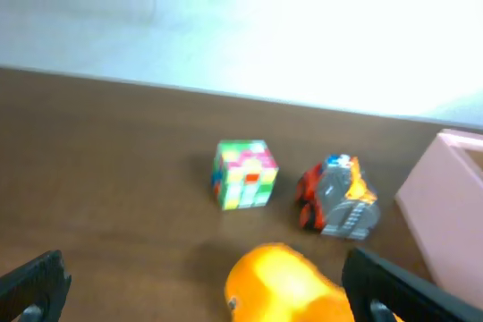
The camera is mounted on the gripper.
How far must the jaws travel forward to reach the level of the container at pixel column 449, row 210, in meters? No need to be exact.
0.17
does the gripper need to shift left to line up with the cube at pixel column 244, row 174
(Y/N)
N
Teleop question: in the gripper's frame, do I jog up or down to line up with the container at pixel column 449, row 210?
down
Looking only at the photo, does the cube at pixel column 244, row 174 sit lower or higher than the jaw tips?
higher
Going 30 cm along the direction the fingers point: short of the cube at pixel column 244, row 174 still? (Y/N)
N
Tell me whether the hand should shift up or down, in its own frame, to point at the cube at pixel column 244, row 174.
down
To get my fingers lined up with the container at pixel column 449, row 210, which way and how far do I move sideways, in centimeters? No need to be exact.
right 25
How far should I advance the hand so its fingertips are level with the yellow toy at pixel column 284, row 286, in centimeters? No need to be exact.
8
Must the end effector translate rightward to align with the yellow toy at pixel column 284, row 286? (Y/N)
Y
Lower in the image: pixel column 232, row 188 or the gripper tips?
the gripper tips
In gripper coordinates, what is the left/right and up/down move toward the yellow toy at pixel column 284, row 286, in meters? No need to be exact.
right 0.06, down 0.10
